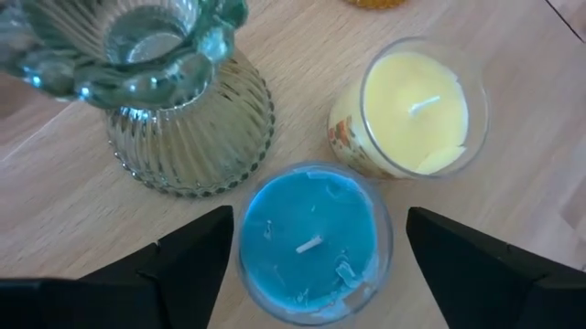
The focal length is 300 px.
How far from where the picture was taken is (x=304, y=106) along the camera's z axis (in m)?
0.140

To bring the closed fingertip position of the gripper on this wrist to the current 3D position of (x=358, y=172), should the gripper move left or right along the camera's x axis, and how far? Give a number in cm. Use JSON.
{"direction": "right", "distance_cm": 1.9}

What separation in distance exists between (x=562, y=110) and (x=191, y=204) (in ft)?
0.687

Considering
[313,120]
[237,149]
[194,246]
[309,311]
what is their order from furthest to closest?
[313,120] → [237,149] → [309,311] → [194,246]

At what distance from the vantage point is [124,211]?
12.2 centimetres

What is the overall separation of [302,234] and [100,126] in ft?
0.314

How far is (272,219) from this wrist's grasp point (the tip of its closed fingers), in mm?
22

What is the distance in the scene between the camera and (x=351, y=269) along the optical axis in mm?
101

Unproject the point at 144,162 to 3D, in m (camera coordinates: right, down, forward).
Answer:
(-0.056, -0.002, 0.109)

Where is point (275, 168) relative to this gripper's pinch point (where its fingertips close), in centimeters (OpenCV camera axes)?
(-1.9, -1.9, 2.5)

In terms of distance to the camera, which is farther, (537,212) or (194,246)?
(537,212)

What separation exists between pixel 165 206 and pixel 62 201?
0.129 ft

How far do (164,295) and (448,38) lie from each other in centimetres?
17.5

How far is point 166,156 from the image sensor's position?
0.341ft

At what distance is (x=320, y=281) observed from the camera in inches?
3.89

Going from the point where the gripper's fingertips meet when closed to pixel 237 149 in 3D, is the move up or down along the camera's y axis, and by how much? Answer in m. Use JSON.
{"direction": "up", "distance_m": 0.026}

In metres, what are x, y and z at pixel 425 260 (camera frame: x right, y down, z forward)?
(0.042, 0.030, 0.095)

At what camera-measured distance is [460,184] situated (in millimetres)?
153

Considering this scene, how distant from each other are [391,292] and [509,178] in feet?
0.296

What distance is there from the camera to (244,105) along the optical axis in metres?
0.111

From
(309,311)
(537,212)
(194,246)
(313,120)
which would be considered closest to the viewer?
(194,246)

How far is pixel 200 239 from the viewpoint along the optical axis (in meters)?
0.077

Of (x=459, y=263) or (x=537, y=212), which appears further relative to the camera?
(x=537, y=212)

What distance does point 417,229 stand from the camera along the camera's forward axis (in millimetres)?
100

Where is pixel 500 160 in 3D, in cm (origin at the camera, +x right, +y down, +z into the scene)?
(11.1, -0.4, 15.8)

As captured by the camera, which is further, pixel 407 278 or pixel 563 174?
pixel 563 174

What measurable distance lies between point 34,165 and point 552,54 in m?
0.268
